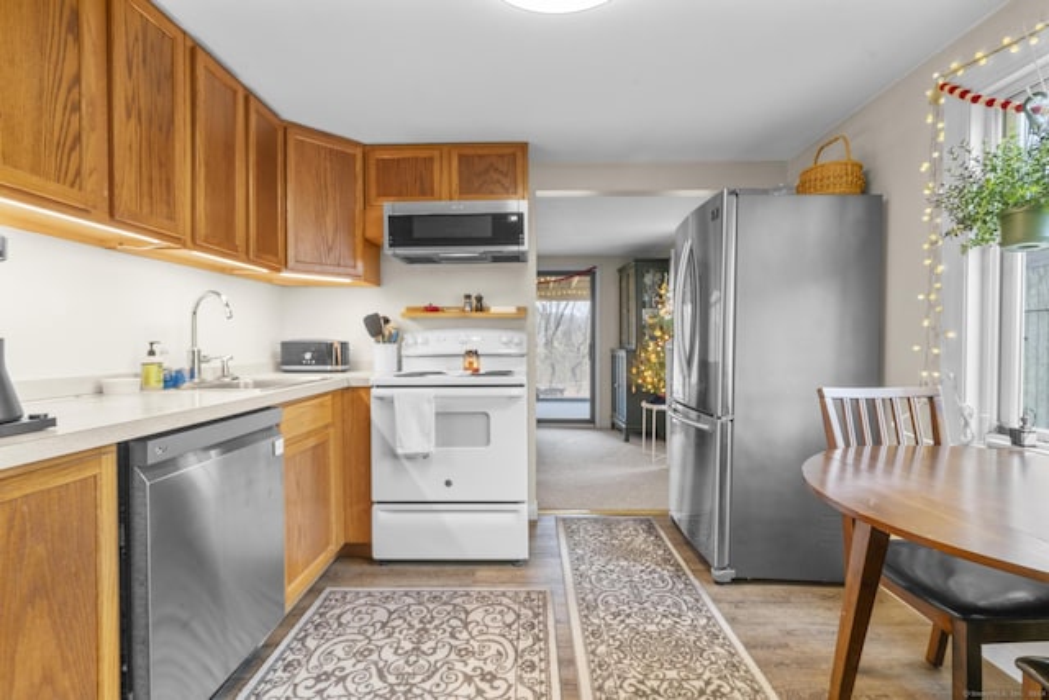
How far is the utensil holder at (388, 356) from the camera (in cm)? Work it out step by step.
Opposite edges: (385, 342), (385, 374)
True size ≈ 18.8 cm
Size in pixels = 374 − 342 = 32 px
Focal length ≈ 530 px
Depth = focal length × true size / size in pixels = 530 × 18.8 / 32 = 311.4 cm
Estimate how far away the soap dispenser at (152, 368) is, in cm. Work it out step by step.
Opposite edges: (152, 340), (152, 390)
True size ≈ 19.5 cm
Size in pixels = 390 − 340 = 50 px
Depth = focal length × true size / size in pixels = 530 × 19.5 / 50 = 206.7 cm
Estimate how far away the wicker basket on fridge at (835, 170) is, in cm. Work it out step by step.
Opposite edges: (796, 182), (866, 182)
True size ≈ 32.9 cm
Size in pixels = 866 − 796 = 70 px
Depth = focal length × true size / size in pixels = 530 × 32.9 / 70 = 249.1 cm
